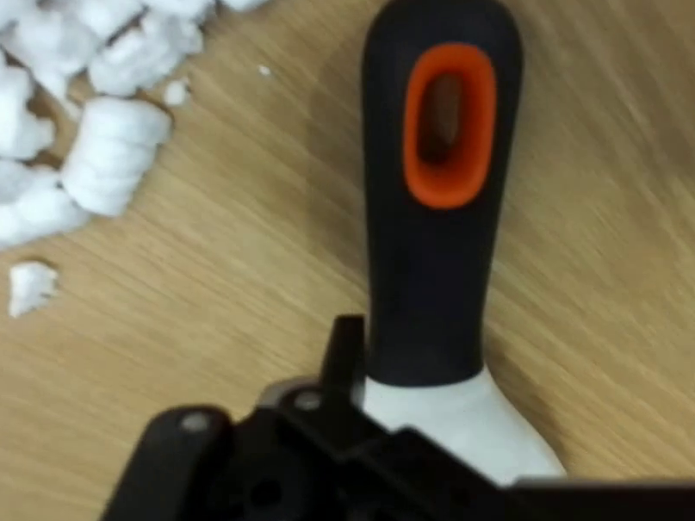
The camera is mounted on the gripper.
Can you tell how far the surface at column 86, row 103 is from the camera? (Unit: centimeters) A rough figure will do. I'd say 15 cm.
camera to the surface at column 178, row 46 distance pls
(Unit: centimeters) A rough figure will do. The surface at column 178, row 46 sits about 15 cm away.
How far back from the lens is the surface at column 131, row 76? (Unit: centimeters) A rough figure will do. That's 15 cm.
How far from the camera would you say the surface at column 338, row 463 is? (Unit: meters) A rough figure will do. I'd say 0.10 m.
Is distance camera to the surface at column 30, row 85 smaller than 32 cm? Yes
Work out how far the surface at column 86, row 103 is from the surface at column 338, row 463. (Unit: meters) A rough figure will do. Approximately 0.11 m.
